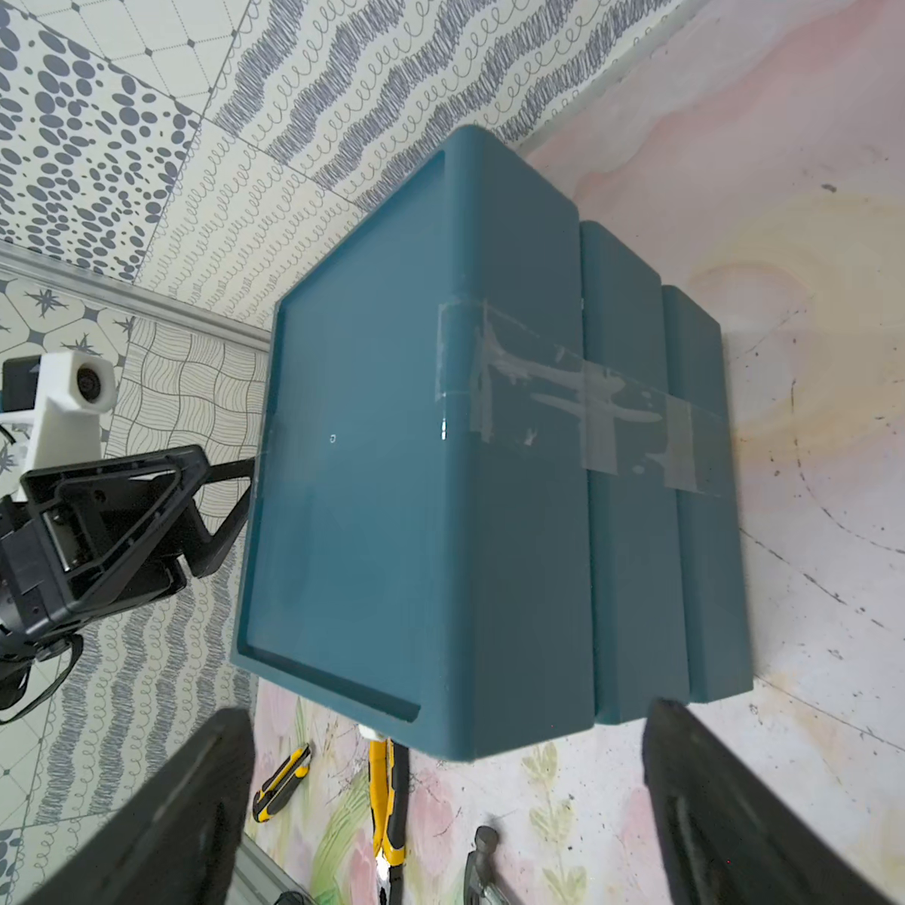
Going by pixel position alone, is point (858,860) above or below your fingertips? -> Below
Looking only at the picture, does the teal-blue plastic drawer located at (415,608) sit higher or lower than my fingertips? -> Higher
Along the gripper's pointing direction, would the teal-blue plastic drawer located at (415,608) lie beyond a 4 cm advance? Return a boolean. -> True
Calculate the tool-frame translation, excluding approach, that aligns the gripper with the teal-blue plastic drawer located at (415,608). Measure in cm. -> left by 0.9; down by 2.9
